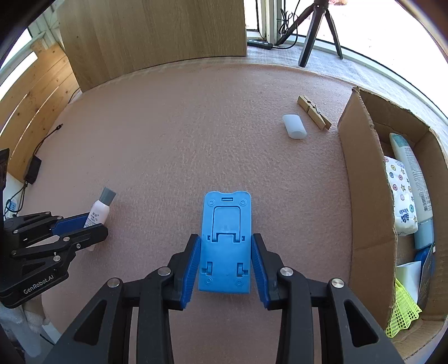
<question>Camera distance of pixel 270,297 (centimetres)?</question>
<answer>approximately 6.6 centimetres</answer>
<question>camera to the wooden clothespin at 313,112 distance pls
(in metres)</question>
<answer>approximately 0.172 metres</answer>
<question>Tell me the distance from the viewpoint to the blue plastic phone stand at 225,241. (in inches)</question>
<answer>approximately 4.7 inches</answer>
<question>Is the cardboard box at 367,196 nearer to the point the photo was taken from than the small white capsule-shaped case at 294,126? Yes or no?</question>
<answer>yes</answer>
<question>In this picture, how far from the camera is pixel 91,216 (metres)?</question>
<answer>approximately 0.137 metres</answer>
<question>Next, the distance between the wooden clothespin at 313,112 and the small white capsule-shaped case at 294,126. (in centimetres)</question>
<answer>approximately 4.2 centimetres</answer>
